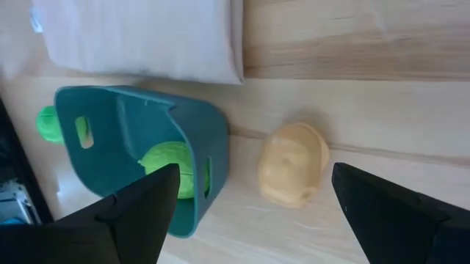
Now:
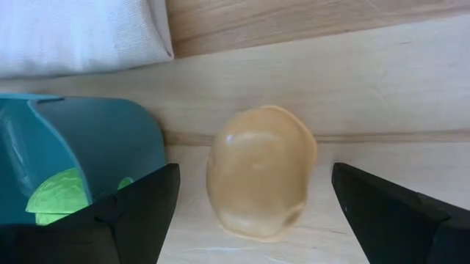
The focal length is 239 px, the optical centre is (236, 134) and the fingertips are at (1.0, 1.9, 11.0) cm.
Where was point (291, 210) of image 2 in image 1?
[306, 190]
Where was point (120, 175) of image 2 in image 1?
[206, 155]
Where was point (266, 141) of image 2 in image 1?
[296, 146]
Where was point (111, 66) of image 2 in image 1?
[202, 80]
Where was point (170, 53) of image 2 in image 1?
[241, 79]
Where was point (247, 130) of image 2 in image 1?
[286, 138]
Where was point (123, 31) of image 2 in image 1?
[213, 62]
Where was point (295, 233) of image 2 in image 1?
[308, 205]
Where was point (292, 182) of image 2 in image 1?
[309, 173]
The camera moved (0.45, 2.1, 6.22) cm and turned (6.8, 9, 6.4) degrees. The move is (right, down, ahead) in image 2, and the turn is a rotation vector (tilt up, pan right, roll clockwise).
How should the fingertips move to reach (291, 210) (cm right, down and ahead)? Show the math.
Same point in image 1: (306, 190)
Lens distortion: small
Corrected for the turn = (306, 190) rotated by (-6.8, -9, -6.4) degrees = (276, 212)
Disparity in x = 276 − 291 = -15 px
Pixels from centre = 276 − 236 = 40 px
Depth = (focal length × move right − pixels from centre × move ahead) / disparity = (239 × 0.45 − 40 × 6.22) / (-15) = (107.55 − 248.8) / (-15) = -141.25 / (-15) = 9.4 cm
Right of the camera = (x − centre x) × depth / focal length = (291 − 236) × 9.4 / 239 = 2.2 cm
Down from the camera = (y − centre y) × depth / focal length = (210 − 134) × 9.4 / 239 = 3.0 cm
Offset = (right, down, depth) − fingertips = (2.2, 3.0, 9.4) − (1.0, 1.9, 11.0) = (1.2, 1.1, -1.6) cm
If I closed now, would that point be between the fingertips? yes
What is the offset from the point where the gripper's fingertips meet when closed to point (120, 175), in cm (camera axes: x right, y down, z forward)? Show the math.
Same point in image 1: (206, 155)
Lens distortion: small
Corrected for the turn = (206, 155) rotated by (-6.8, -9, -6.4) degrees = (170, 191)
Disparity in x = 170 − 120 = 50 px
Pixels from centre = 170 − 236 = -66 px
Depth = (focal length × move right − pixels from centre × move ahead) / disparity = (239 × 0.45 − (-66) × 6.22) / 50 = (107.55 − (-410.52)) / 50 = 518.07 / 50 = 10.4 cm
Right of the camera = (x − centre x) × depth / focal length = (120 − 236) × 10.4 / 239 = -5.0 cm
Down from the camera = (y − centre y) × depth / focal length = (175 − 134) × 10.4 / 239 = 1.8 cm
Offset = (right, down, depth) − fingertips = (-5.0, 1.8, 10.4) − (1.0, 1.9, 11.0) = (-6.0, -0.1, -0.6) cm
If I closed now, would that point be between the fingertips? no
